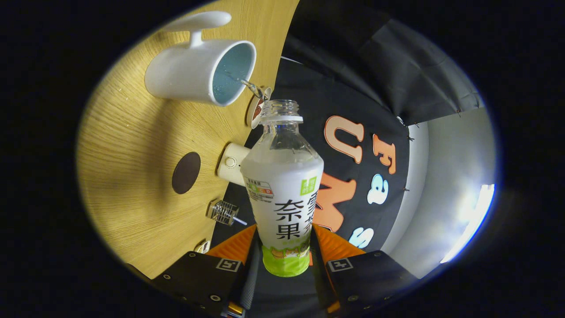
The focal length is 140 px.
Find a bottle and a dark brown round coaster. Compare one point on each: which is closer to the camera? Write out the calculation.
Bottle: pixel (283, 162), depth ≈ 7.9 cm
Dark brown round coaster: pixel (185, 175), depth ≈ 23.6 cm
Compare the depths: 7.9 < 23.6
Closer to the camera: bottle
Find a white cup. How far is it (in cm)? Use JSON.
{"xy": [193, 72], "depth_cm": 5.5}
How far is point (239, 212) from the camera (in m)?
0.626
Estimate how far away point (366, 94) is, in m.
0.880
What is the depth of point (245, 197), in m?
0.639
